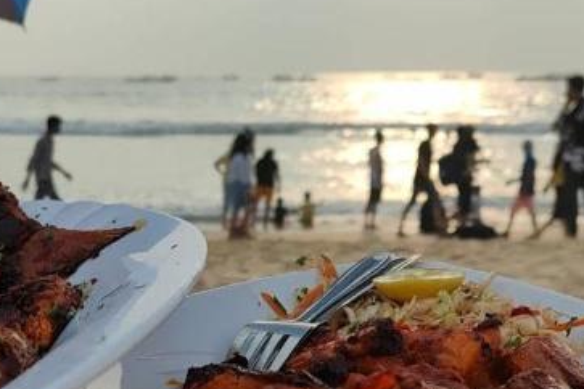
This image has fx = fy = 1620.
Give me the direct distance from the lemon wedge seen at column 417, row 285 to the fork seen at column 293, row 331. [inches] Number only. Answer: 3.7
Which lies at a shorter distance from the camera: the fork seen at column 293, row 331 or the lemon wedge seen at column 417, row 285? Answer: fork
